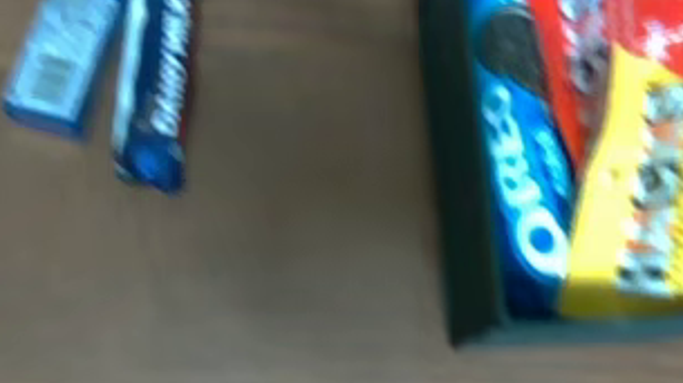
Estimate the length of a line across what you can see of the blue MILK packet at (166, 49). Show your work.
Real size ≈ 3.4 cm
Edge pixels: (125, 46), (192, 52)
Apparent size = √((192 − 125)² + (52 − 46)²) = 67 px
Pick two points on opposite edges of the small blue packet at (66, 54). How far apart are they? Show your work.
Real size ≈ 4.0 cm
Edge pixels: (25, 41), (100, 66)
Apparent size = √((100 − 25)² + (66 − 41)²) = 79 px
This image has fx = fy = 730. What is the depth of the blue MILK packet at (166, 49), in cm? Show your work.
Depth = focal length × real size ÷ apparent size = 730 × 3.4 ÷ 67 = 37.0 cm
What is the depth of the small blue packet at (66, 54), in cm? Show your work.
Depth = focal length × real size ÷ apparent size = 730 × 4.0 ÷ 79 = 37.0 cm
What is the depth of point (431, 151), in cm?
36.3
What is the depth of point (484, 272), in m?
0.279
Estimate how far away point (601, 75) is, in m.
0.312
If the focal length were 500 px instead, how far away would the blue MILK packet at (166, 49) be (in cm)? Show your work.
Depth = focal length × real size ÷ apparent size = 500 × 3.4 ÷ 67 = 25.4 cm
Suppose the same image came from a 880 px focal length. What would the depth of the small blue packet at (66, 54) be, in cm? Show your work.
Depth = focal length × real size ÷ apparent size = 880 × 4.0 ÷ 79 = 44.6 cm
